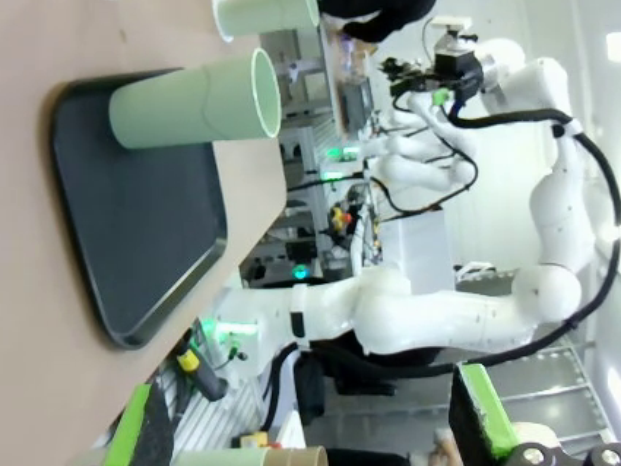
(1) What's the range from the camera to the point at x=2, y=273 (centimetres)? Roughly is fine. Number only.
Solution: 35
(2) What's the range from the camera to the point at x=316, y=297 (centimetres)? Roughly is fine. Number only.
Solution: 103
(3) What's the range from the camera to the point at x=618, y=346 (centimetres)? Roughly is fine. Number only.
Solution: 342
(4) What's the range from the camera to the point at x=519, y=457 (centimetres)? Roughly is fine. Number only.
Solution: 10
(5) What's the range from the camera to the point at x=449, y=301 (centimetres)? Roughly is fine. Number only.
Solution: 97
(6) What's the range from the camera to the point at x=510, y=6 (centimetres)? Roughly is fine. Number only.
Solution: 454
